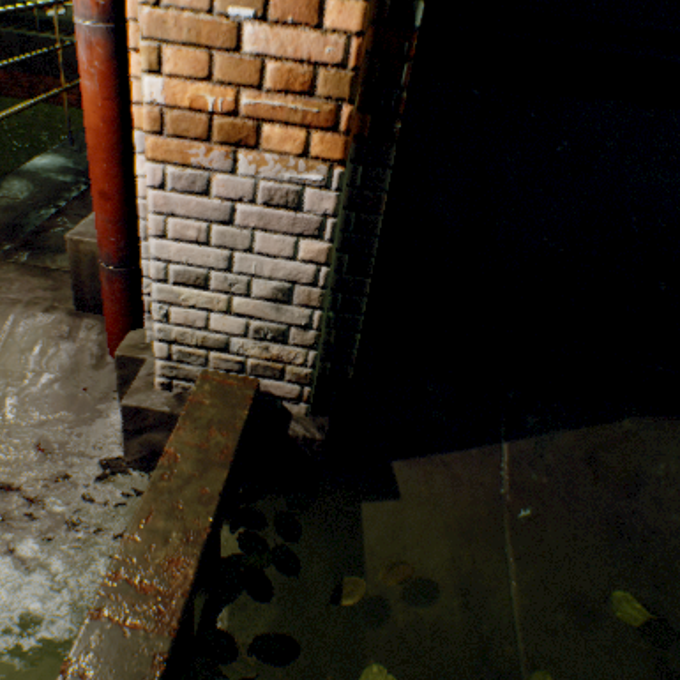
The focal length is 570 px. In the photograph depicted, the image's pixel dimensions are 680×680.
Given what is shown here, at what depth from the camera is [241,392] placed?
2.22 meters

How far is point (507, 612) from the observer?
7.73 ft

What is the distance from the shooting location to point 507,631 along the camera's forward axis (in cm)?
230

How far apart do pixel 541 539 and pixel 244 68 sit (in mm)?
2229

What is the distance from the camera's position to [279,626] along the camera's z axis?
7.17ft

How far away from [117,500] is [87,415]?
46 cm

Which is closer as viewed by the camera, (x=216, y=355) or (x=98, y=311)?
(x=216, y=355)

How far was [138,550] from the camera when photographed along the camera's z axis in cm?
167

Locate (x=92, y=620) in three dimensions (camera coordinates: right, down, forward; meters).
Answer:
(-0.64, 0.71, 1.50)

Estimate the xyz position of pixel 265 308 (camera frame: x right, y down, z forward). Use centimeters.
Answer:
(-28, -13, 208)

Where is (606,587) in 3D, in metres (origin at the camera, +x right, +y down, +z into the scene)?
(1.07, 0.98, 2.48)

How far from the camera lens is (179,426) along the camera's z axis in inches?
80.4

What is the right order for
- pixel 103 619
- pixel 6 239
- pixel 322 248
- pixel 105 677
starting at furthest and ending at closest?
pixel 6 239 → pixel 322 248 → pixel 103 619 → pixel 105 677

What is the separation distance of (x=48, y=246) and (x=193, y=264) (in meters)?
2.18

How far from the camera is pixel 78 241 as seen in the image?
8.63 ft

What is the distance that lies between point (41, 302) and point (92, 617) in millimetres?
1906

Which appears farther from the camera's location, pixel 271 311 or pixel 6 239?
pixel 6 239

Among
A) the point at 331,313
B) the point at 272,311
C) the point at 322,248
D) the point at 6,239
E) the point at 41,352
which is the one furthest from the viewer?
the point at 6,239

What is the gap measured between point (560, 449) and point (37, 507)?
2327 mm

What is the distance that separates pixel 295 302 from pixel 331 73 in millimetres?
814

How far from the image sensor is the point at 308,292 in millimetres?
2026

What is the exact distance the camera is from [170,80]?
1.61 meters

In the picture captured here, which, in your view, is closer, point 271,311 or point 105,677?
point 105,677
